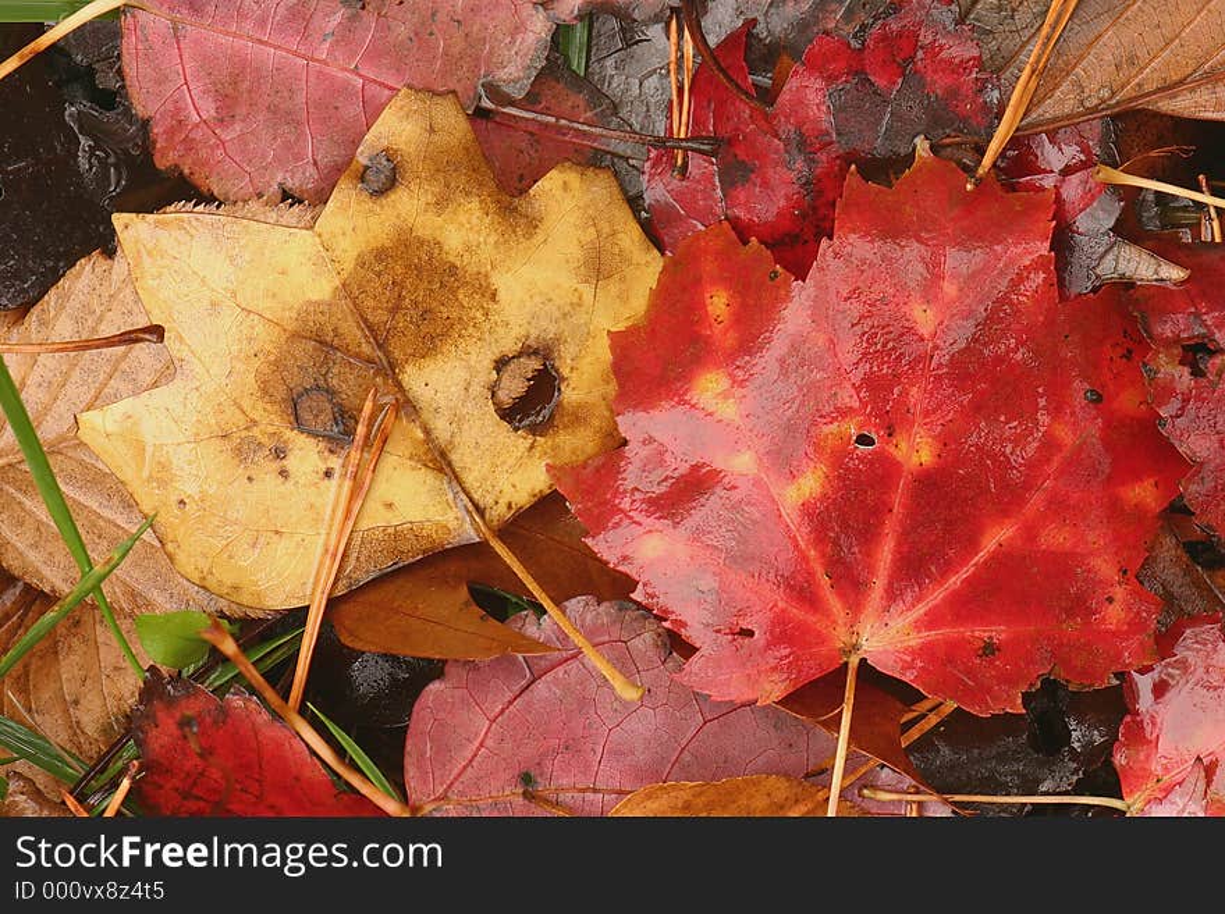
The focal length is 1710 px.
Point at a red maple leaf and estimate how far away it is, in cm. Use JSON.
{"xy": [884, 458], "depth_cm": 24.6}
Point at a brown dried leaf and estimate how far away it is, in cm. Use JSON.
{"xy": [448, 605], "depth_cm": 26.7}
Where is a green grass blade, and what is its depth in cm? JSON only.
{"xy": [357, 754], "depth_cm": 26.9}
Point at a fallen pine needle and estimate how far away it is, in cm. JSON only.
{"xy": [340, 530], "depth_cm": 26.3}
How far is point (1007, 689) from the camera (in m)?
0.25
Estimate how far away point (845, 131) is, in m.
0.26
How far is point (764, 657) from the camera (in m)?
0.25
